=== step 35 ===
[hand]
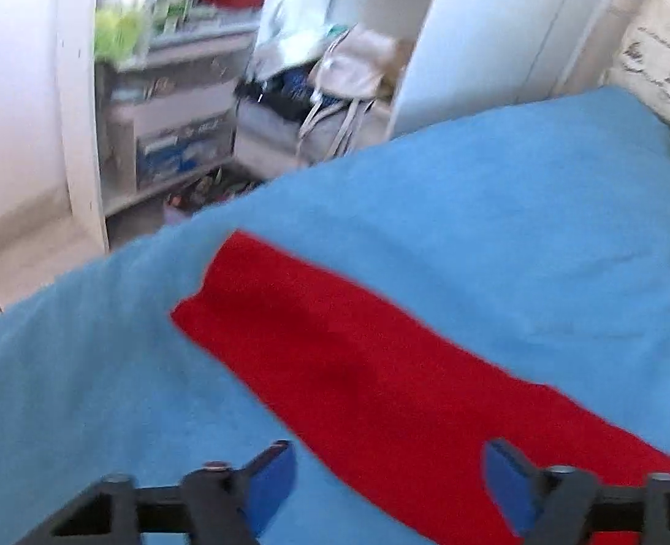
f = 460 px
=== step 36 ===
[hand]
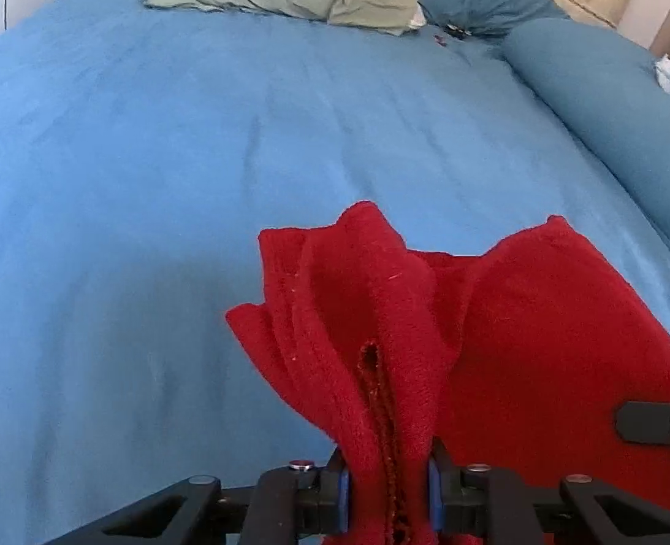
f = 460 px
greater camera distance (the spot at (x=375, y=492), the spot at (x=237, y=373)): spot at (x=237, y=373)
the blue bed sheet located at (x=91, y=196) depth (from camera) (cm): 35
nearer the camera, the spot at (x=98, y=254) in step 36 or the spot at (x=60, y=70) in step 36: spot at (x=98, y=254) in step 36
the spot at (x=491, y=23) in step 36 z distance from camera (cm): 113
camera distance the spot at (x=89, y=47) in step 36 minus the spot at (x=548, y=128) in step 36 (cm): -15
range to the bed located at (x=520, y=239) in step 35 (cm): 36
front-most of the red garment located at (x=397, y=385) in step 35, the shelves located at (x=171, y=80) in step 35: red garment
